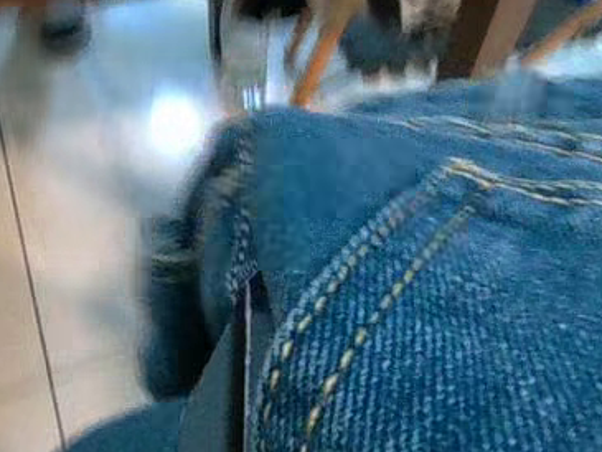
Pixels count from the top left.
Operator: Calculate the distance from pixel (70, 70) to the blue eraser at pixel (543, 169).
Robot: This image doesn't seem to have a blue eraser in it.
Operator: At which pixel can you see the denim, and how far away, in centimeters?
Robot: (507, 357), 8.6 centimeters
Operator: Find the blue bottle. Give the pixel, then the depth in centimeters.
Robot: The camera can't see the blue bottle from here.
